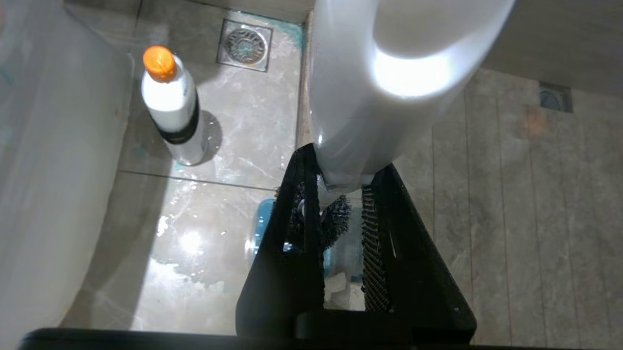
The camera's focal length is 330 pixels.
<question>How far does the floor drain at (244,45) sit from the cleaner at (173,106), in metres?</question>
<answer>Somewhere around 0.35m.</answer>
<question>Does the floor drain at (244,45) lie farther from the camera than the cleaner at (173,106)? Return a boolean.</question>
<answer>True</answer>
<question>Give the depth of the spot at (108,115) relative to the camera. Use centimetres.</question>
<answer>The depth is 54cm.</answer>
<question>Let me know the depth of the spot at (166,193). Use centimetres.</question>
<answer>Estimated at 58cm.</answer>
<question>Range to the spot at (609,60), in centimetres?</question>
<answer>Maybe 72cm.</answer>
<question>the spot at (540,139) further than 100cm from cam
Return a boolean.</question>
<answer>False</answer>
